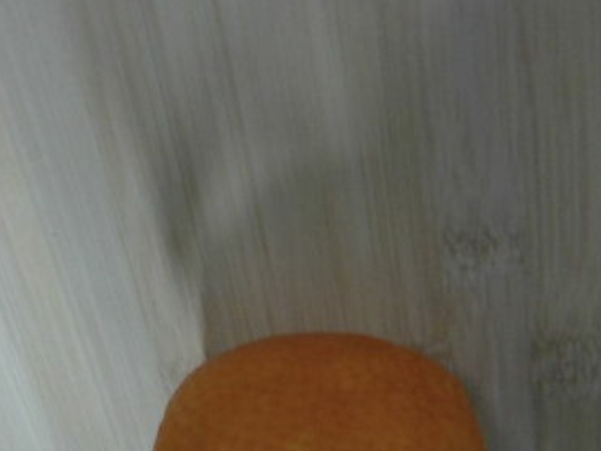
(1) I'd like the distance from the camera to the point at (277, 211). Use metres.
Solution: 0.158 metres.
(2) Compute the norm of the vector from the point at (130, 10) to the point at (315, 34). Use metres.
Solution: 0.035 metres.
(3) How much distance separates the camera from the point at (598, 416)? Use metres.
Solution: 0.178 metres.
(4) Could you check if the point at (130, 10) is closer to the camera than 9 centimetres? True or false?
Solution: False.
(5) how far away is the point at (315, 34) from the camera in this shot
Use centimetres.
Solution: 14.2 centimetres.
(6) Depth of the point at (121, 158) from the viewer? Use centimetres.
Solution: 15.4 centimetres.
